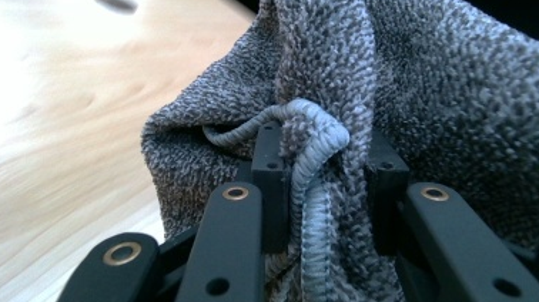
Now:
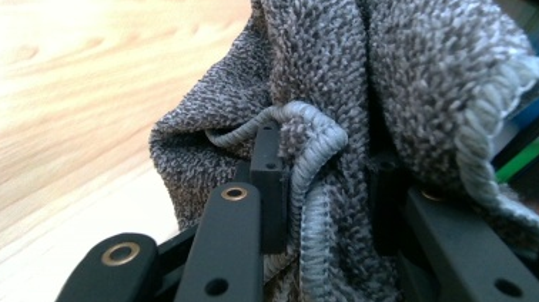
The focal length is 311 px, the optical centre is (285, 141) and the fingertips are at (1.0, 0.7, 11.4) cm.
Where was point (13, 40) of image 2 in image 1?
[73, 91]
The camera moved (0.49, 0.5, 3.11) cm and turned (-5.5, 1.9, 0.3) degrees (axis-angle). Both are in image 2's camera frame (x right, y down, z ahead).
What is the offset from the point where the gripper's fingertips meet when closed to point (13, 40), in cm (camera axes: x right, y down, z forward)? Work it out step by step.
Same point in image 1: (73, 91)
Lens distortion: small
Corrected for the turn = (73, 91) rotated by (5.5, -1.9, -0.3) degrees = (53, 59)
Shift in x = 53 - 13 = 40 px
Pixels from centre = 53 - 285 = -232 px
Depth = (focal length * move right - pixels from centre * move ahead) / shift = (311 * 0.49 - (-232) * 3.11) / 40 = (152.39 - (-721.52)) / 40 = 873.91 / 40 = 21.8 cm
Right of the camera ~ -19.3 cm
Down from the camera ~ -7.2 cm
From the fingertips = (right, down, depth) - fingertips = (-19.3, -7.2, 21.8) - (1.0, 0.7, 11.4) = (-20.3, -7.9, 10.4) cm
Between the fingers? no
